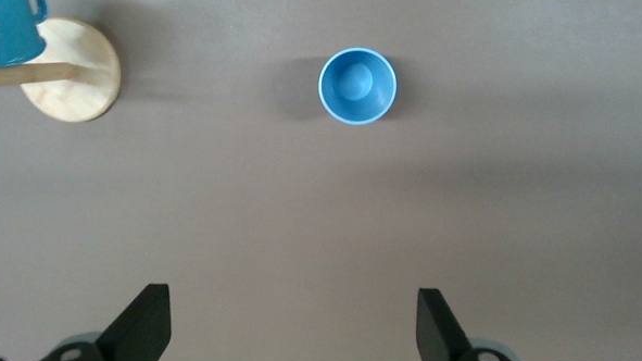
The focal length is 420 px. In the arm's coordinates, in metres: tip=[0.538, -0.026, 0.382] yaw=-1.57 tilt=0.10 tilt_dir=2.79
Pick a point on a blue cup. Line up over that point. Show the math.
Blue cup: at (4, 38)
Where the gripper would land: (323, 145)
Gap right in the picture ≈ -0.296 m
Gap up in the picture ≈ 0.131 m
Picture right, in the arm's axes = (cos(yaw), sin(yaw)) = (cos(-1.57), sin(-1.57)) = (0.001, -1.000)
Picture up, in the arm's axes = (-sin(yaw), cos(yaw)) = (1.000, 0.001)
Move = gap right · picture right + gap up · picture up = -0.296 · (0.001, -1.000) + 0.131 · (1.000, 0.001) = (0.131, 0.296) m
New position = tip + move = (0.538, -0.026) + (0.131, 0.296) = (0.669, 0.270) m
Distance to move = √(0.131² + 0.296²) = 0.324 m
Lined up already (within 0.02 m)? 0.324 ≥ 0.02, so no
